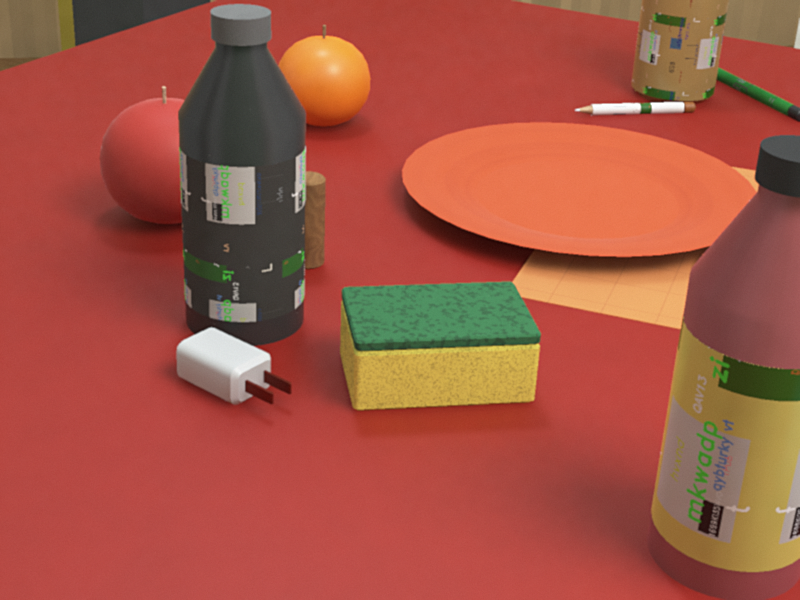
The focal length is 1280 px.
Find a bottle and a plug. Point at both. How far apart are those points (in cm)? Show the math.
Bottle: at (243, 186), depth ≈ 64.1 cm
Plug: at (228, 367), depth ≈ 62.1 cm
Difference across the image ≈ 9.0 cm
Depth difference = 64.1 − 62.1 = 2.0 cm
Total distance = √(difference across the image² + depth difference²) = √(9.0² + 2.0²) = 9.2 cm
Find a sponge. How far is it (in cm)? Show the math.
Position in the image: (438, 345)
Edge pixels: (340, 349), (539, 342)
Apparent size = √((539 − 340)² + (349 − 342)²) = 199 px
Physical size ≈ 10.2 cm
Depth = focal length × physical size / apparent size = 1280 × 10.2 / 199 = 65.6 cm
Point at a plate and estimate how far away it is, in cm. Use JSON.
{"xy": [577, 188], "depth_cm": 89.4}
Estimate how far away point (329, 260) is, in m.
0.78
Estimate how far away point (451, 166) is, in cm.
90.3
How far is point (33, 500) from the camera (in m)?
0.55
